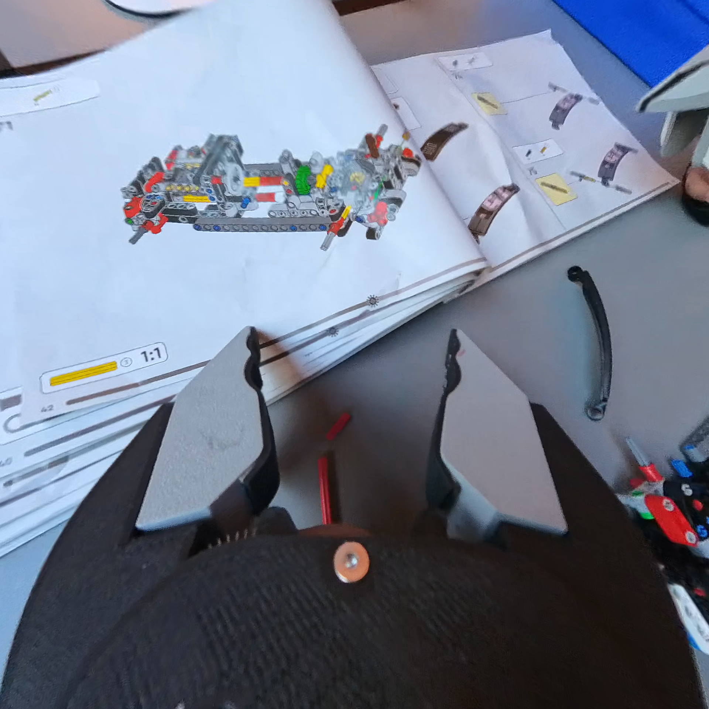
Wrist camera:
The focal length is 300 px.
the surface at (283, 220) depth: 0.16 metres
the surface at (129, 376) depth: 0.13 metres
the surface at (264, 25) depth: 0.17 metres
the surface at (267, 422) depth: 0.08 metres
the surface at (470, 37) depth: 0.28 metres
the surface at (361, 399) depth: 0.16 metres
